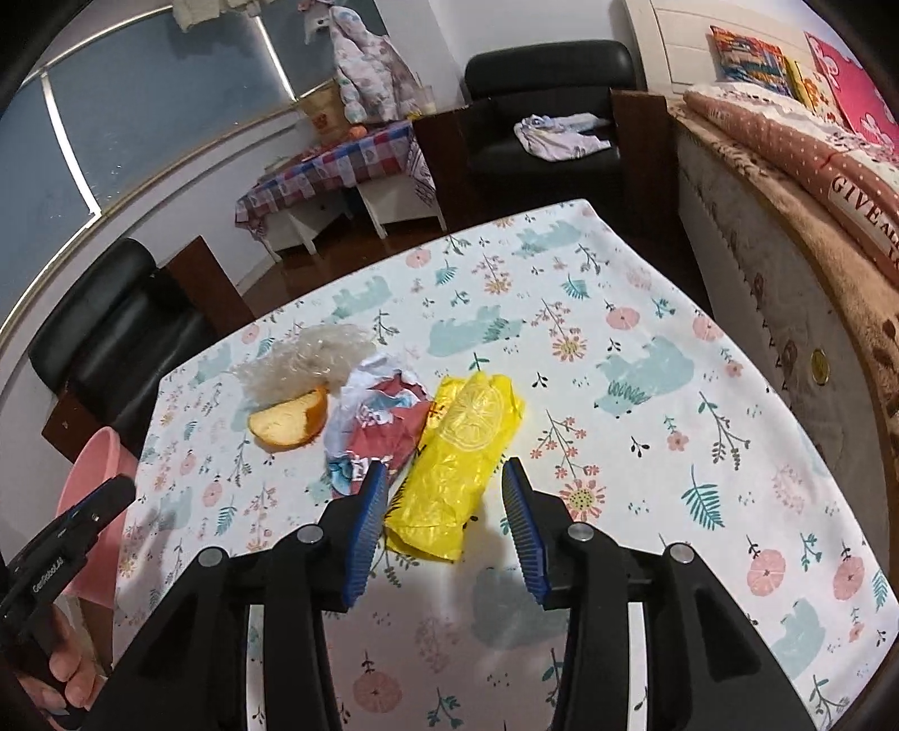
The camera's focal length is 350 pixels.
Suppose the floral cloth near <653, 427> gets flicked horizontally so it crosses the whole picture before leaving. Does it go left or right?
Left
Which side should I shove the floral cloth near <653, 427> from, right or left, so it slides out of the frame across the more distant side edge?
Right
